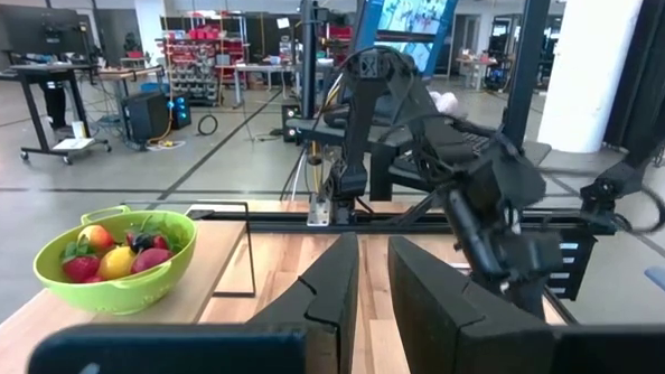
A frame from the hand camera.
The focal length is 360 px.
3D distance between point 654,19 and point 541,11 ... 3.65 meters.
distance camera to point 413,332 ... 0.08 meters.
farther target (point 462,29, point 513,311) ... Point 462,29.
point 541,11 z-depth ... 0.57 meters.
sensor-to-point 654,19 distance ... 3.03 meters.
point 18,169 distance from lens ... 2.87 meters.
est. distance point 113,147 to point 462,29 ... 3.86 meters.
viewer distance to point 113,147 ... 3.32 meters.
